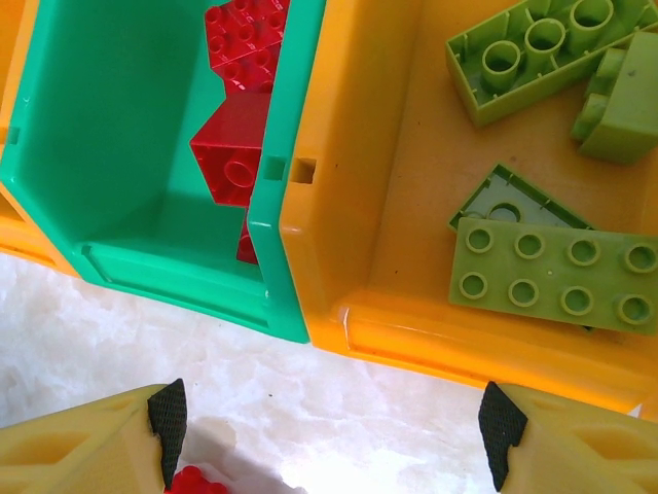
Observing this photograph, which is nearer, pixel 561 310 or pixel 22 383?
pixel 561 310

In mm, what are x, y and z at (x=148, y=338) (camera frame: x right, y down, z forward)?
(-100, 48, 223)

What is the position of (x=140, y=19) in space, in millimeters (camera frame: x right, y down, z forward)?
(-87, -107, 184)

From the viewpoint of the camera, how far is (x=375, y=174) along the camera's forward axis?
157 mm

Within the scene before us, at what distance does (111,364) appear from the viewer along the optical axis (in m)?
0.230

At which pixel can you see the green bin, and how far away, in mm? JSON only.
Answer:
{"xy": [103, 154], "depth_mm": 181}

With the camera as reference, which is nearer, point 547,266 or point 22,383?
point 547,266

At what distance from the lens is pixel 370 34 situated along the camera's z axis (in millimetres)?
121

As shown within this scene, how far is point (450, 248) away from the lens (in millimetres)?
170

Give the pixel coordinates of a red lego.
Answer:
(190, 482)

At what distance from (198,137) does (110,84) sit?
0.197 feet

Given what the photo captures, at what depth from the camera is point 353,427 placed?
181 millimetres

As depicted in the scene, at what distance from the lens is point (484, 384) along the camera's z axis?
134 millimetres

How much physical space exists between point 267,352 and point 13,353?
184 millimetres

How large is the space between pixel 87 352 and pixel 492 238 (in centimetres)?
23.1

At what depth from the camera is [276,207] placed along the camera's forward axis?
0.113 m

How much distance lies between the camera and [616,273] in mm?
128

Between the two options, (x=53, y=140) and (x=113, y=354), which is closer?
(x=53, y=140)

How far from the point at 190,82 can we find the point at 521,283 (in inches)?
7.63
